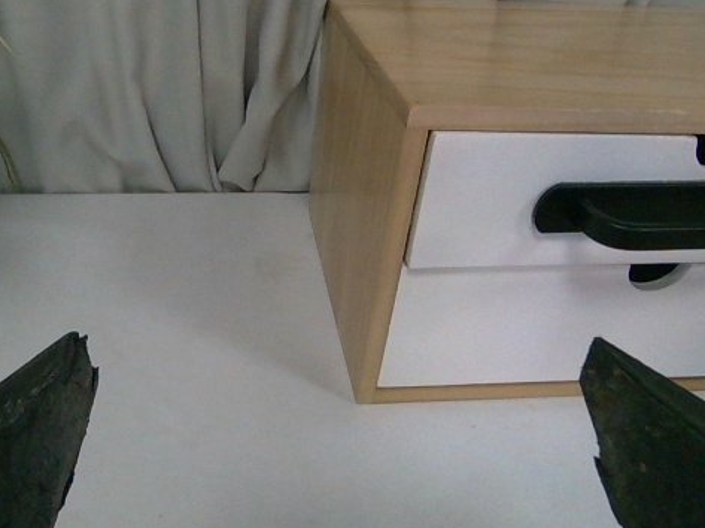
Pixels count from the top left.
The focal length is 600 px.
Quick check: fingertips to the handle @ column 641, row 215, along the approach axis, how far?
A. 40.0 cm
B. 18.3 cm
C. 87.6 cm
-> B
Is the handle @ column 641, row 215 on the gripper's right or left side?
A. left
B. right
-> B
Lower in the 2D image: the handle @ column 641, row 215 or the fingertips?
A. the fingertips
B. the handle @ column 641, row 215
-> A
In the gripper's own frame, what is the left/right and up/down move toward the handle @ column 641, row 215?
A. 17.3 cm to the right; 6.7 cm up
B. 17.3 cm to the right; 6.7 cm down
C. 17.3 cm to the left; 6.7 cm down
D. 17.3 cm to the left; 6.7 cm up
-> B
